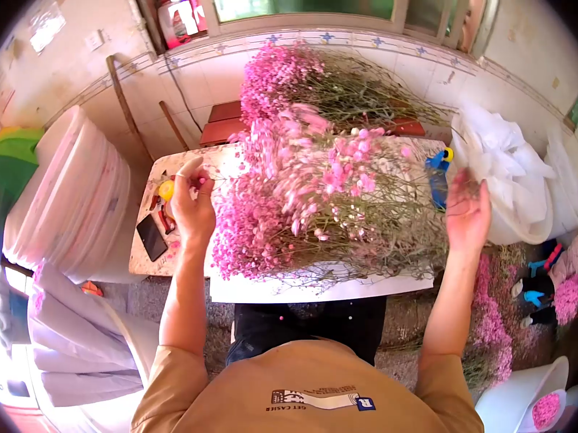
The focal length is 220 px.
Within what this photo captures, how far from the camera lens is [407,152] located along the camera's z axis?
711mm

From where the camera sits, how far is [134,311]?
1.131 meters

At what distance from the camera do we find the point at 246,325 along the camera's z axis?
0.533m

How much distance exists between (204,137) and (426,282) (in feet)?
2.972

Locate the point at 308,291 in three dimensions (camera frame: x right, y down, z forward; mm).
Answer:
(44, 175, 496)

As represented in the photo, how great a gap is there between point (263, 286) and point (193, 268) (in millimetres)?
239

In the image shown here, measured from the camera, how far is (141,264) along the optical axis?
60.2cm

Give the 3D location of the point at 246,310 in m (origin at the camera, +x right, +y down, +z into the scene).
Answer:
(-0.124, 0.270, 0.594)

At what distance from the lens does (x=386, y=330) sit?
39.32 inches

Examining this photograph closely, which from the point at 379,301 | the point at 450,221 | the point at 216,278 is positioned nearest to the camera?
the point at 450,221

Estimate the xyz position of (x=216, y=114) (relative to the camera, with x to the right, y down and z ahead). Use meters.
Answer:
(-0.303, -0.432, 0.830)

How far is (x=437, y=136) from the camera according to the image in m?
1.124

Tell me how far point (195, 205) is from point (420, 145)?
815 mm

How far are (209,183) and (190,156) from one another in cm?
52.7

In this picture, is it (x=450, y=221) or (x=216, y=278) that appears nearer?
(x=450, y=221)

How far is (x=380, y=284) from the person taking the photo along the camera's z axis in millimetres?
494

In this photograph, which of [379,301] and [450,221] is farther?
[379,301]

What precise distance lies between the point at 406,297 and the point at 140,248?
1262 mm

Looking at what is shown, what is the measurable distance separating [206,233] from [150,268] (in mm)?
437

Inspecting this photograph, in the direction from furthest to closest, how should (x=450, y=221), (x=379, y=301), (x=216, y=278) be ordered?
(x=379, y=301) → (x=216, y=278) → (x=450, y=221)

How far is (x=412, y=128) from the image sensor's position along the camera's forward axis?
77.2 cm

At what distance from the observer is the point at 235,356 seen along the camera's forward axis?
429 millimetres
